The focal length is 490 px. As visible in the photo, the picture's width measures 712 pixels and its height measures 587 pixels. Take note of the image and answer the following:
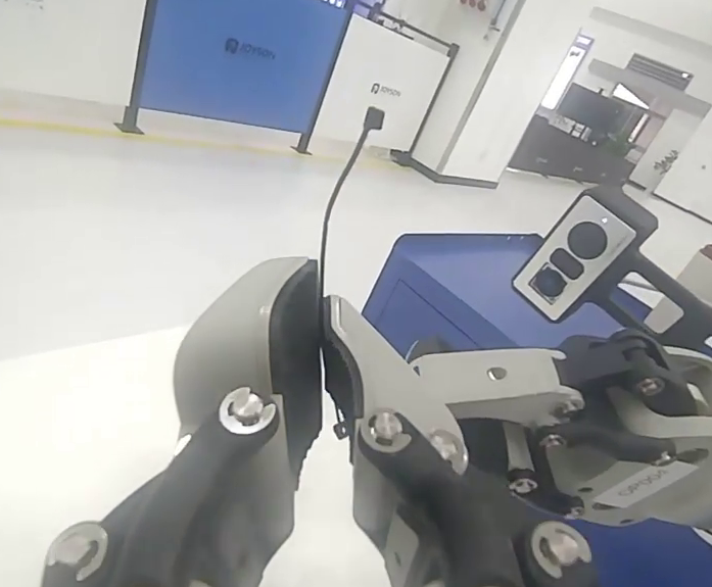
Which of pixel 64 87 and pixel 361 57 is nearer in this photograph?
pixel 64 87

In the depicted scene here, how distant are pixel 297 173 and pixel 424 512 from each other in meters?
3.56

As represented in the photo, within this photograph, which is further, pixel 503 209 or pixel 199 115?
pixel 503 209

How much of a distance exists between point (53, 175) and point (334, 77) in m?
2.30

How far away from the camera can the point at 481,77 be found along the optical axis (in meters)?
4.26

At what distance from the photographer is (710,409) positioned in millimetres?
169

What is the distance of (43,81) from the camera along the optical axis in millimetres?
2513

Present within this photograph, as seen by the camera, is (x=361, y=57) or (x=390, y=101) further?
(x=390, y=101)

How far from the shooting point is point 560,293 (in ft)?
0.81

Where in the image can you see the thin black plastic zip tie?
(331, 206)

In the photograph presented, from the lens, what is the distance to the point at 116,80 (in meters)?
2.76

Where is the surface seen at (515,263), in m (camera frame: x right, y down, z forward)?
(0.240, -0.044, 0.753)

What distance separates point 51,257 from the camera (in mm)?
1672

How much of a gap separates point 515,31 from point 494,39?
0.573 ft

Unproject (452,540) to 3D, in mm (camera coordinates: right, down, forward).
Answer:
(14, 35, 69)

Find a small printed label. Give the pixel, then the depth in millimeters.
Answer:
[637,485], 173 millimeters

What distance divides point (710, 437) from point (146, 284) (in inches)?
72.07

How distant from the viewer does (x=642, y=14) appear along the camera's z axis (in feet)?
18.87

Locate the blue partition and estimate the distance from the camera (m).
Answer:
(249,47), 3.155 m

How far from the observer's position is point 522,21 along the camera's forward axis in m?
4.01
